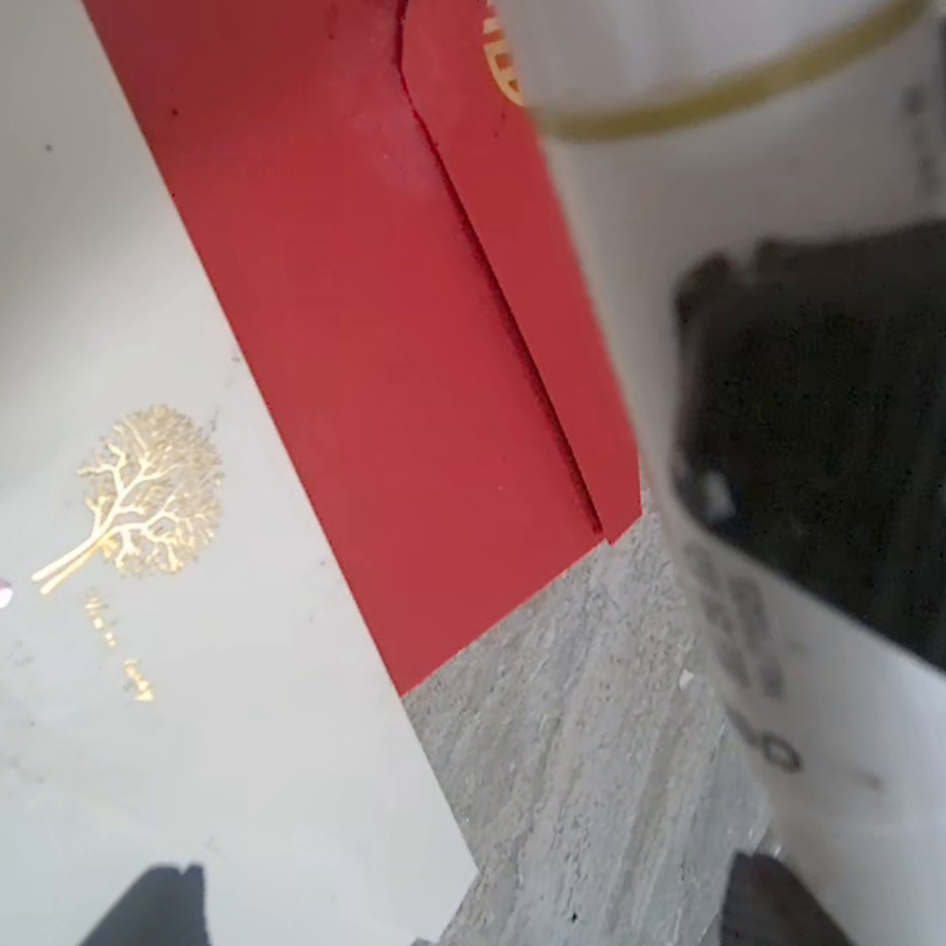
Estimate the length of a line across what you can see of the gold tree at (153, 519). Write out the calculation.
Actual size ≈ 2.0 cm
Endpoints: (87, 490), (205, 542)
Size in pixels = √((205 - 87)² + (542 - 490)²) = 129 px
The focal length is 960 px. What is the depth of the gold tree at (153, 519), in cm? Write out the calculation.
Distance = focal length × actual size / size in pixels = 960 × 2.0 / 129 = 14.9 cm
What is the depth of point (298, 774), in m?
0.170
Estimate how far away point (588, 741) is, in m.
0.245
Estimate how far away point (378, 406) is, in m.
0.168
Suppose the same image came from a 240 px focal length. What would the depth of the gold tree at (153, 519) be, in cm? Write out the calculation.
Distance = focal length × actual size / size in pixels = 240 × 2.0 / 129 = 3.7 cm
